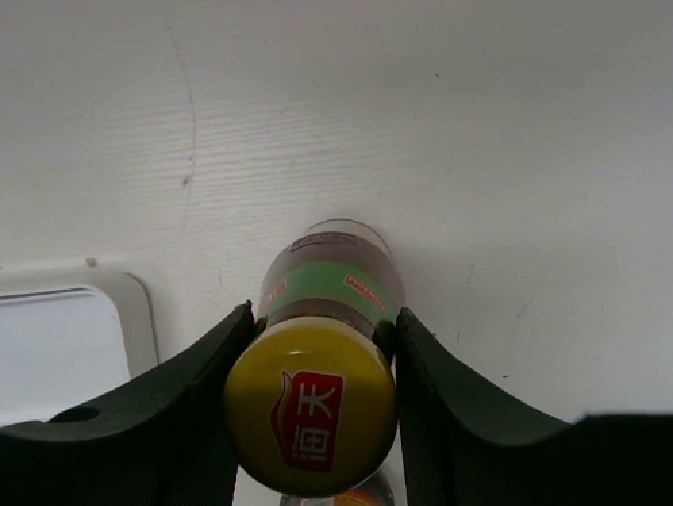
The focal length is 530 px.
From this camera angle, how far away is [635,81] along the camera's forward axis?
29.4 centimetres

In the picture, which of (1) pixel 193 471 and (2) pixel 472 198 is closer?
(1) pixel 193 471

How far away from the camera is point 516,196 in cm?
30.1

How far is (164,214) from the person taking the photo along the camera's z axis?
1.007 ft

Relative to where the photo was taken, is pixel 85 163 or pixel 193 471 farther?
pixel 85 163

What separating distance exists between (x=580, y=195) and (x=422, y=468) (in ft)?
0.823

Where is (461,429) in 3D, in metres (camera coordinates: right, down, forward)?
(0.016, 0.023, 0.068)

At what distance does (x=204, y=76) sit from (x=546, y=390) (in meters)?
0.270

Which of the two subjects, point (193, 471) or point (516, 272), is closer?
point (193, 471)

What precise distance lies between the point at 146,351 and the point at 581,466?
292 mm

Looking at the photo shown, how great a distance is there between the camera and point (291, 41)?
0.972 feet

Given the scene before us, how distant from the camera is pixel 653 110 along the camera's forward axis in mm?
295

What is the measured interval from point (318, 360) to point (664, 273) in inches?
11.21

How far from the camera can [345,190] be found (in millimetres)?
303

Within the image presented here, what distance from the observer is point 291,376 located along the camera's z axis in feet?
0.315

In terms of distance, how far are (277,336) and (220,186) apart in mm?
219

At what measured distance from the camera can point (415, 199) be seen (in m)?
0.303

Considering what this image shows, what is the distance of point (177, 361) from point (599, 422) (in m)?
0.084

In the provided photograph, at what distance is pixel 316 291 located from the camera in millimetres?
126

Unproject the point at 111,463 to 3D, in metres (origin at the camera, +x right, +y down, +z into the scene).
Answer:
(-0.025, 0.024, 0.060)

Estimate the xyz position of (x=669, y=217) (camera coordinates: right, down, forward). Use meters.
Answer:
(0.193, -0.021, 0.300)
